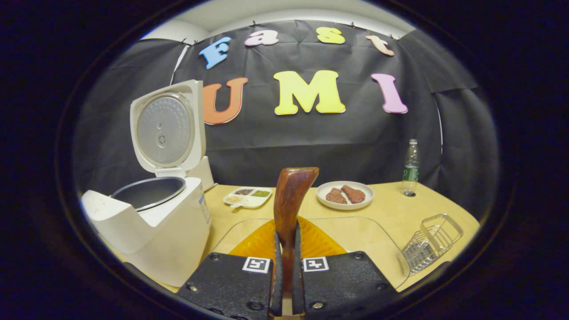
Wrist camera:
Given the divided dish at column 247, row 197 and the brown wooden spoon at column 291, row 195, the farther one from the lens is the divided dish.
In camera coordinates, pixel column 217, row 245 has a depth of 236 millimeters.
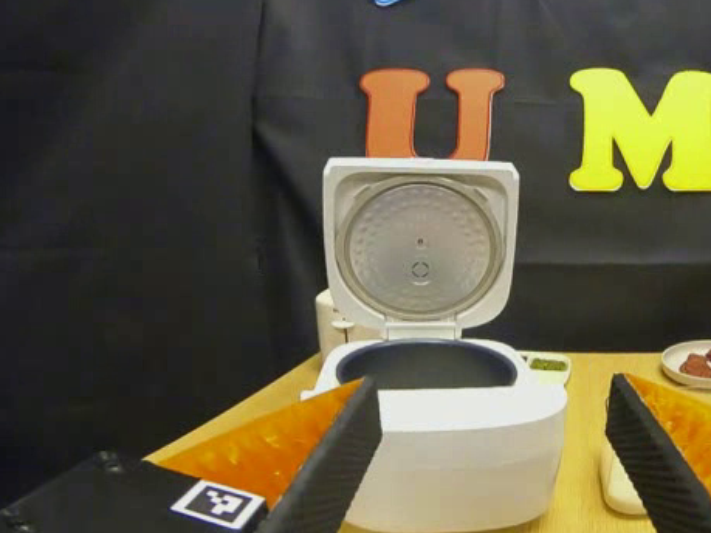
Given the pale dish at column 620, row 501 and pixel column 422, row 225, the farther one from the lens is pixel column 422, row 225.
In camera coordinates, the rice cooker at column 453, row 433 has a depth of 342 millimeters.
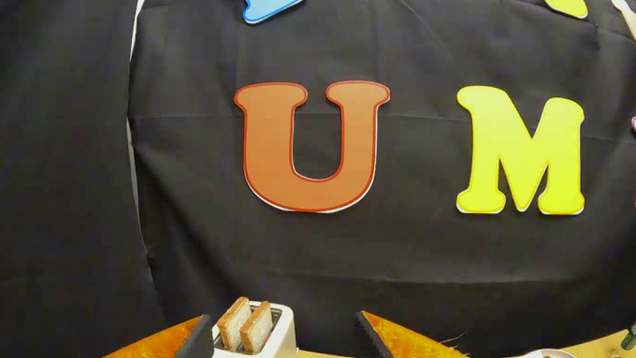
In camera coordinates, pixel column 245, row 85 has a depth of 557 millimeters.
